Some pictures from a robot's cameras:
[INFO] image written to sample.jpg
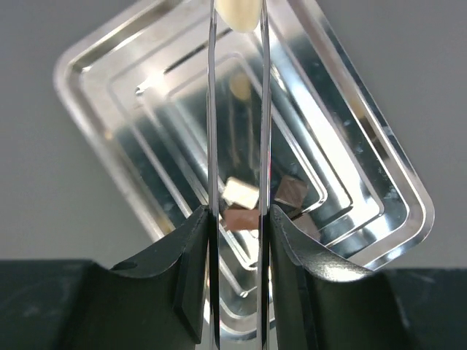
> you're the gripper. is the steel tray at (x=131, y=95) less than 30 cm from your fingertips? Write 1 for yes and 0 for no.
1
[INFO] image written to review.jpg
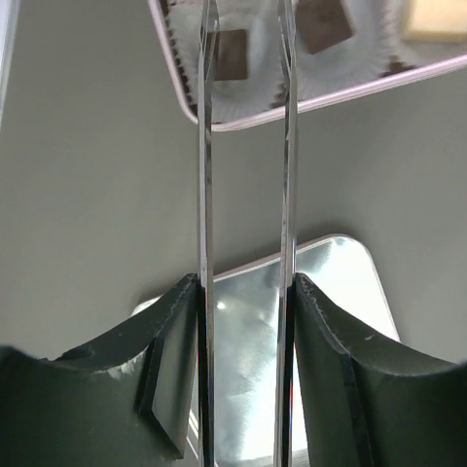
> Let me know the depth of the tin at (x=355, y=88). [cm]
Approximately 19.2 cm.
